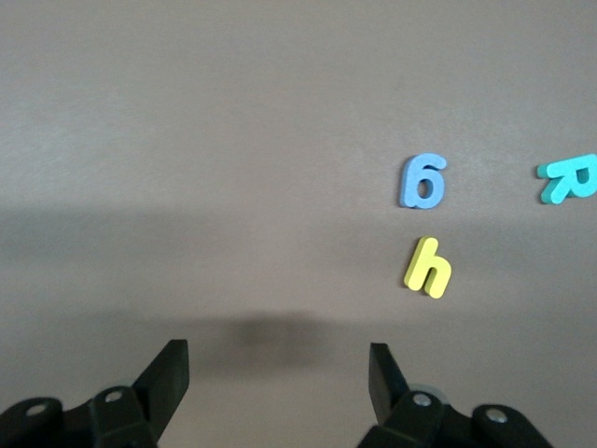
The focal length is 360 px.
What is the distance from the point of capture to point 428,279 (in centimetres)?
22.3

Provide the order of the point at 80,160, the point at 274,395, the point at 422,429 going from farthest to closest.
the point at 274,395 → the point at 80,160 → the point at 422,429

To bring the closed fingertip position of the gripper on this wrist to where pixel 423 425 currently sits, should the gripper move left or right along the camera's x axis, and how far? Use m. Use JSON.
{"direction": "right", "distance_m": 0.043}

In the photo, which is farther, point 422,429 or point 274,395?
point 274,395

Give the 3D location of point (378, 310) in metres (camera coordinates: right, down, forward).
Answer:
(0.048, 0.051, 0.224)

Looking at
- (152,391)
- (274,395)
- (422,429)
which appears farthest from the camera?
(274,395)

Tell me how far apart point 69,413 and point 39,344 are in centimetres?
13.2

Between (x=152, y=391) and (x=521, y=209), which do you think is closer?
(x=152, y=391)

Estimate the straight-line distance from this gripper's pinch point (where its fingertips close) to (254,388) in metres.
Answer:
0.070

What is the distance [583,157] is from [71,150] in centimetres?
30.2

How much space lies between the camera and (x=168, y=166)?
0.207 metres

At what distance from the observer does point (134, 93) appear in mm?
202

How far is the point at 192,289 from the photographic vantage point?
8.41 inches

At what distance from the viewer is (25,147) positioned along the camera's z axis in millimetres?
200

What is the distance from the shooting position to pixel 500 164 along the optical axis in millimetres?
223

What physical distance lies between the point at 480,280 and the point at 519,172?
72mm

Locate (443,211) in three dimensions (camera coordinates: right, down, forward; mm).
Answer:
(88, -10, 222)

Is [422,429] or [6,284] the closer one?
[422,429]

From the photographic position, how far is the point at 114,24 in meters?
0.198

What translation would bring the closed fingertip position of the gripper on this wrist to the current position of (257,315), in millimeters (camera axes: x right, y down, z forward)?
(-16, -10, 54)

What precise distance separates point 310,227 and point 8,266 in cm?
17.4

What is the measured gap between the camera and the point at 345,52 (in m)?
0.210

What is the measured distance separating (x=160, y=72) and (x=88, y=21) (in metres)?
0.047

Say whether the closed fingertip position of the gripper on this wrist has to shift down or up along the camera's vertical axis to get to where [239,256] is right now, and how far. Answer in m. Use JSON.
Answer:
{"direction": "up", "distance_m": 0.046}

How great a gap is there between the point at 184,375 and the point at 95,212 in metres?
0.113

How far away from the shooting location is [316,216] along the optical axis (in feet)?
0.709

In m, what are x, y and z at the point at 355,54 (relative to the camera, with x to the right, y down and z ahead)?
(0.032, -0.101, 0.210)
